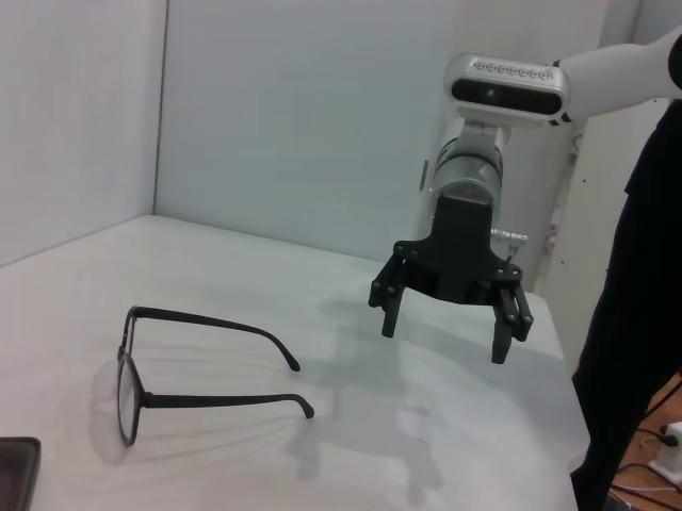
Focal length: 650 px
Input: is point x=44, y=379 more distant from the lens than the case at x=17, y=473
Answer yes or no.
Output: Yes
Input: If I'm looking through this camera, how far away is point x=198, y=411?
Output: 47.9 cm
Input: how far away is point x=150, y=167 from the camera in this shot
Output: 94.3 cm
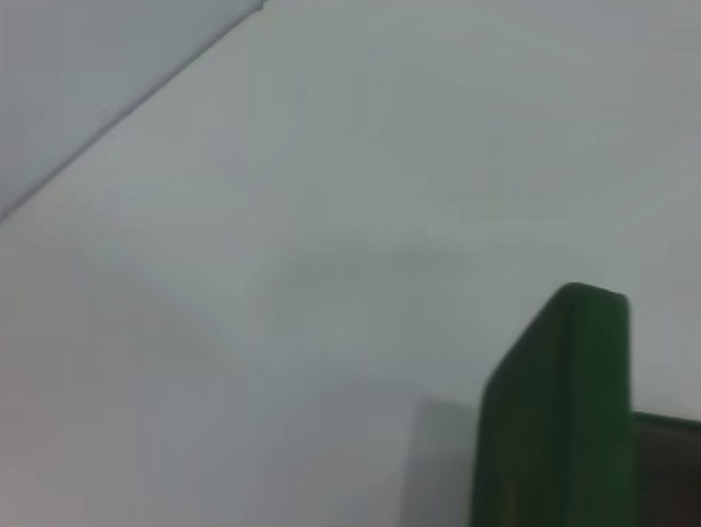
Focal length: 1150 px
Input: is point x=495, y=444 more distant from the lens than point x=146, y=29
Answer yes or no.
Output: No
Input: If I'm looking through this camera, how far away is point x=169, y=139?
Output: 40.1 cm
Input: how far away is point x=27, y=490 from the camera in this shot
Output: 32.9 cm
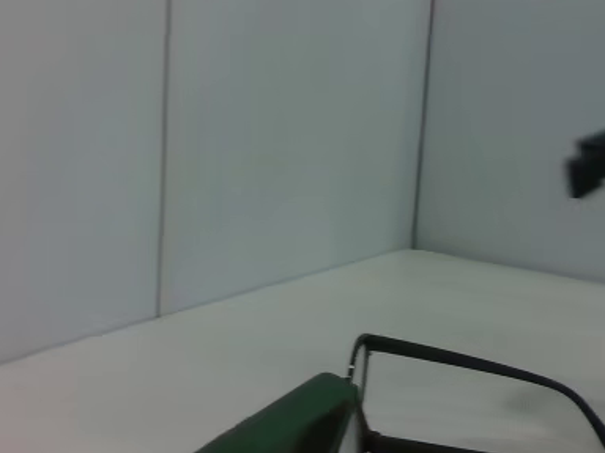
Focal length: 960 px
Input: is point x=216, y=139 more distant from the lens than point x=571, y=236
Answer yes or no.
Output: No
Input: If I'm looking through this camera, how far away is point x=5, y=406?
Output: 53.5 cm
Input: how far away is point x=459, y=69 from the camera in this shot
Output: 95.2 cm
